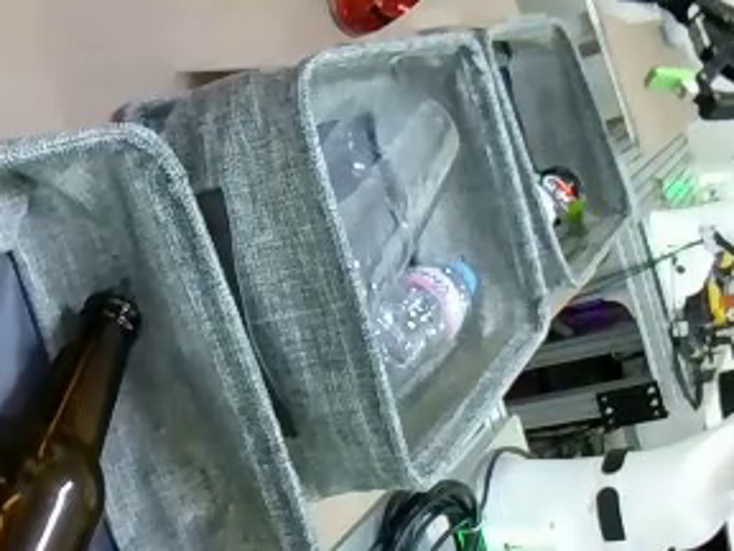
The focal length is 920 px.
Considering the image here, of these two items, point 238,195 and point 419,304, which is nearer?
point 238,195

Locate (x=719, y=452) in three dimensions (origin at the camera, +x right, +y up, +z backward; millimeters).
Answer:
(361, -171, -881)

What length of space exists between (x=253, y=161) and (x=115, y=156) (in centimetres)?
7.5

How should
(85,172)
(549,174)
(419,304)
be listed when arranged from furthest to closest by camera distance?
1. (549,174)
2. (419,304)
3. (85,172)

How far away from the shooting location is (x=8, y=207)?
0.364m

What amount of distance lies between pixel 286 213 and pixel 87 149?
0.102 meters

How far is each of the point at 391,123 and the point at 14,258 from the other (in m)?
0.347

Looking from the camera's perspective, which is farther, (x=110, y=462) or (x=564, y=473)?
(x=564, y=473)

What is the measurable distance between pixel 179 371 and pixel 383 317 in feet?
0.841

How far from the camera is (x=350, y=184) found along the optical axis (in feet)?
2.058

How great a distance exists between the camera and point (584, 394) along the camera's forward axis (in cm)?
233.6

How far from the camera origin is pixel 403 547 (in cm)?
82.5

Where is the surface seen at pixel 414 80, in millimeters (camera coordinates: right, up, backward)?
(36, 140, -655)

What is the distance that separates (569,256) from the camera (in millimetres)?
857

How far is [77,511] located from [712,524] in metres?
0.740

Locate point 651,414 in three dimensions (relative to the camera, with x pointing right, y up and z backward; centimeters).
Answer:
(73.2, -34.2, -227.7)

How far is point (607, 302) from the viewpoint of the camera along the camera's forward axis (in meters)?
2.163

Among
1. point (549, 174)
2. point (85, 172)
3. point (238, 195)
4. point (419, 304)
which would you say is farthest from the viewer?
point (549, 174)

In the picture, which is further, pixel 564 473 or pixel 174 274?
pixel 564 473

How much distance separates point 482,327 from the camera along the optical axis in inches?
26.43

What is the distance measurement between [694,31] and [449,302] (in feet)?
1.032

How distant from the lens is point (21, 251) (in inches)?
14.79

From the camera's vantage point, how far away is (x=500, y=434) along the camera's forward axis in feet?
3.434
